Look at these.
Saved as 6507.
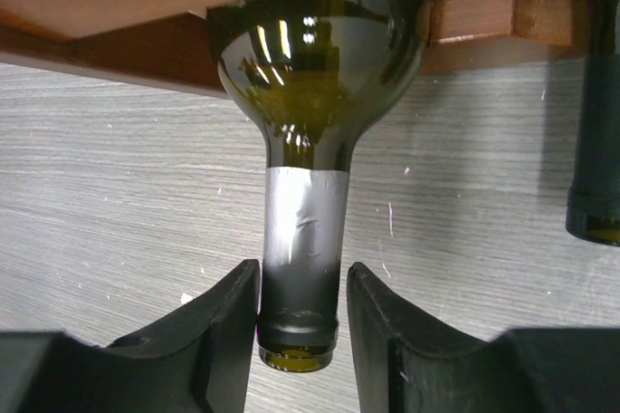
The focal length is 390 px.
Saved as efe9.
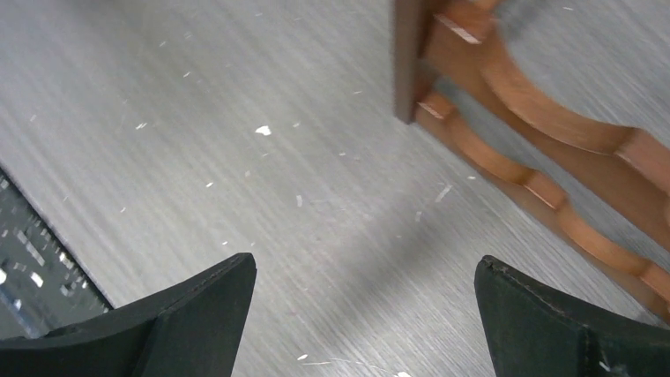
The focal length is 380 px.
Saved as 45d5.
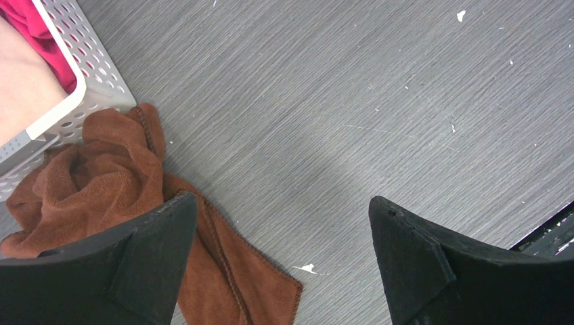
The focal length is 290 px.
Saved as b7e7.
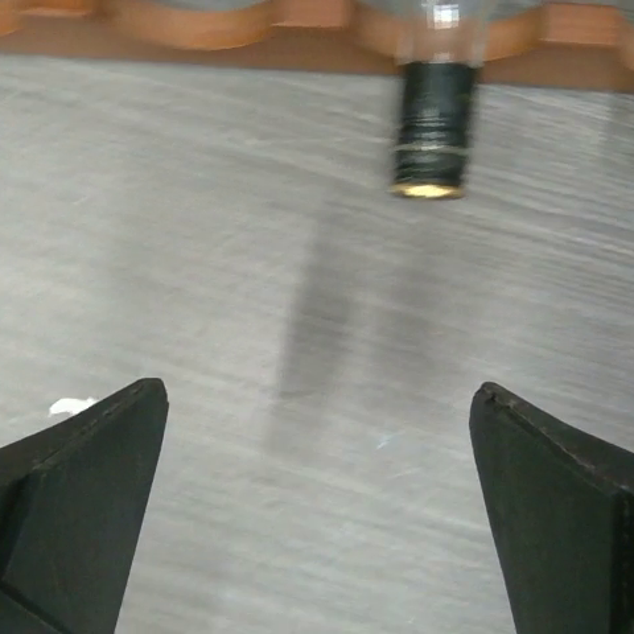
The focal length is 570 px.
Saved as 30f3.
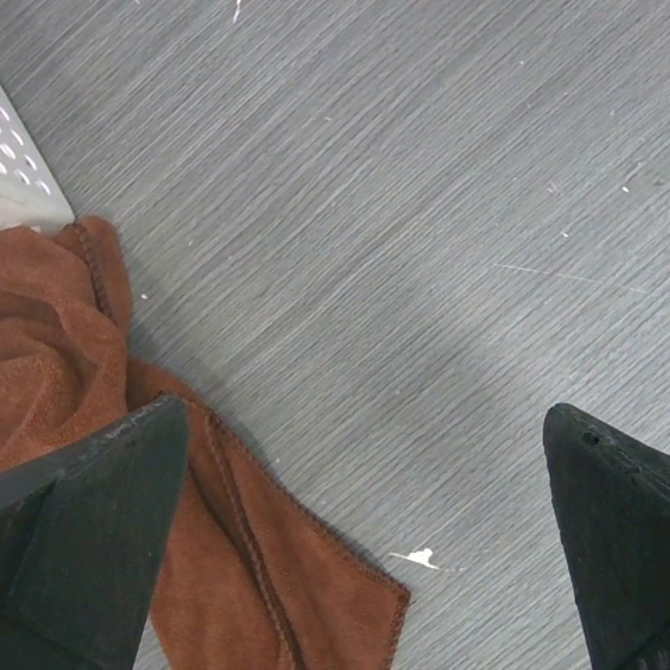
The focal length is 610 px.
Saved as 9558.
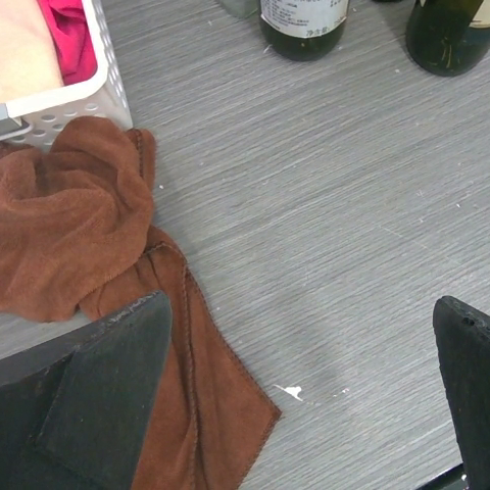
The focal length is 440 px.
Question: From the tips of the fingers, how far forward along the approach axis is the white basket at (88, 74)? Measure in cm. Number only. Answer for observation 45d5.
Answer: 13.1

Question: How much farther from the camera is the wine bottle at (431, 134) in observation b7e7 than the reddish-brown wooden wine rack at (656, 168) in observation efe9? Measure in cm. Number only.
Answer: 6.2

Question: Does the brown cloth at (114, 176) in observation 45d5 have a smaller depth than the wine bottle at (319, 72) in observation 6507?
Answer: No

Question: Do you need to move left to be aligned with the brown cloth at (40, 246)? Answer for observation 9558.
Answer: Yes

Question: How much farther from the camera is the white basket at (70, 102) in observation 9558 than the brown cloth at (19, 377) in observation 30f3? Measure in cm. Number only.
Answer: 4.1

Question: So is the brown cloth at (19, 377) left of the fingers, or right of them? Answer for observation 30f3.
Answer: left

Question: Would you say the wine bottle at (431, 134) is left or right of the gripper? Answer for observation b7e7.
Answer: right

